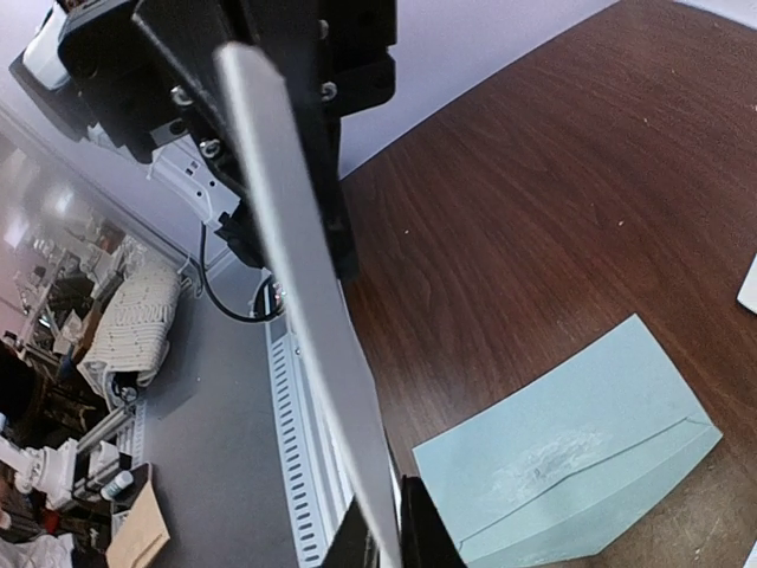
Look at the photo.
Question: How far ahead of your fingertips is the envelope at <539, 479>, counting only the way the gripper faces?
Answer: 0.113 m

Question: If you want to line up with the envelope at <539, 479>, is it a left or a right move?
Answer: right

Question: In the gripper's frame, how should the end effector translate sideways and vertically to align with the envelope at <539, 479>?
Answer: 0.112 m right; 0.149 m down

